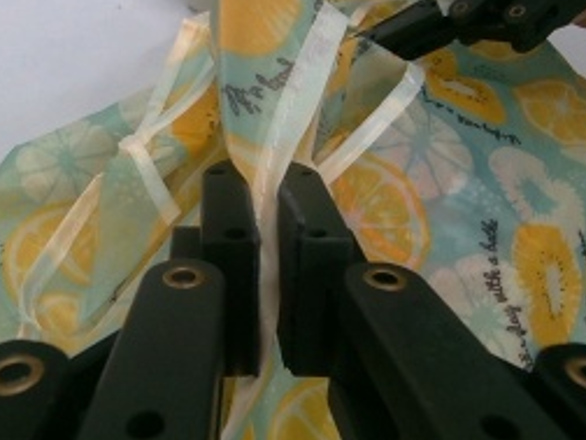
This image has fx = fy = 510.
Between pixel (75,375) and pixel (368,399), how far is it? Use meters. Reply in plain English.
roughly 0.042 metres
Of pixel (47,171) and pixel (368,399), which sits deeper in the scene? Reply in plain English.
Pixel (47,171), I'd say.
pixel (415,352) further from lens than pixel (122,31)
no
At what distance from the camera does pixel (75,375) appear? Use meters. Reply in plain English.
That's 0.060 metres.
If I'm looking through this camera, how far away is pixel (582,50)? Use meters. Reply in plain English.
Estimated at 0.400 metres.
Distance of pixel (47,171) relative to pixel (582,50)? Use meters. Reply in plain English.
Straight line: 0.387 metres.
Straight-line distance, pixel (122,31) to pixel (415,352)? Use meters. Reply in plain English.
That's roughly 0.276 metres.
